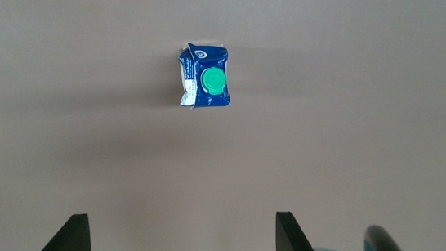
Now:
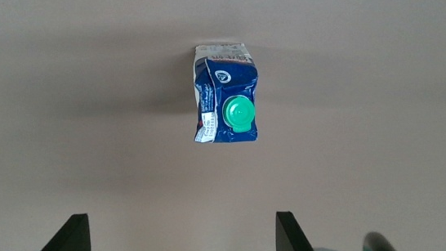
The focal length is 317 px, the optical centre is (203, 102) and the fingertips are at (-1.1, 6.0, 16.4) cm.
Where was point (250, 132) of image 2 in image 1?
[223, 97]
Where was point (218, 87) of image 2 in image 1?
[197, 60]
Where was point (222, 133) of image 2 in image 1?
[201, 96]
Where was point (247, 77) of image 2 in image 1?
[219, 54]
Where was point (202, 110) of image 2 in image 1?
[185, 78]
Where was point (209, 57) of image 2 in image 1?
[190, 42]
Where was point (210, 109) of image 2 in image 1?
[191, 77]
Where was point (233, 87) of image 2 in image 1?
[208, 60]
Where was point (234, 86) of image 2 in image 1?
[209, 59]
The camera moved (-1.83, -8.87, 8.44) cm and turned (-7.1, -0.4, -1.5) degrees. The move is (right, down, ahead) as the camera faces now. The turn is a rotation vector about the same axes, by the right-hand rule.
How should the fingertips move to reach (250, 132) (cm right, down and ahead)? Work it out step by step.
Match in image 1: (223, 97)
Lens distortion: small
Corrected for the turn = (223, 97) rotated by (7.1, 0.4, 1.5) degrees = (226, 58)
Shift in y = 58 - 132 = -74 px
Pixels from centre = 58 - 102 = -44 px
Depth = (focal length × move down - pixels from centre × move ahead) / shift = (317 × (-8.87) - (-44) × 8.44) / (-74) = (-2811.79 - (-371.36)) / (-74) = -2440.43 / (-74) = 33.0 cm
Right of the camera = (x - centre x) × depth / focal length = (250 - 203) × 33.0 / 317 = 4.9 cm
Down from the camera = (y - centre y) × depth / focal length = (132 - 102) × 33.0 / 317 = 3.1 cm
Offset = (right, down, depth) - fingertips = (4.9, 3.1, 33.0) - (-1.1, 6.0, 16.4) = (6.0, -2.9, 16.6) cm
Would closing now pinch that exact spot? no
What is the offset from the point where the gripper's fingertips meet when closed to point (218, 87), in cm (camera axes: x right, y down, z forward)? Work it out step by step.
Match in image 1: (197, 60)
Lens distortion: small
Corrected for the turn = (197, 60) rotated by (7.1, 0.4, 1.5) degrees = (201, 19)
Shift in y = 19 - 87 = -68 px
Pixels from centre = 19 - 102 = -83 px
Depth = (focal length × move down - pixels from centre × move ahead) / shift = (317 × (-8.87) - (-83) × 8.44) / (-68) = (-2811.79 - (-700.52)) / (-68) = -2111.27 / (-68) = 31.0 cm
Right of the camera = (x - centre x) × depth / focal length = (218 - 203) × 31.0 / 317 = 1.5 cm
Down from the camera = (y - centre y) × depth / focal length = (87 - 102) × 31.0 / 317 = -1.5 cm
Offset = (right, down, depth) - fingertips = (1.5, -1.5, 31.0) - (-1.1, 6.0, 16.4) = (2.6, -7.5, 14.6) cm
Would closing now pinch that exact spot? no
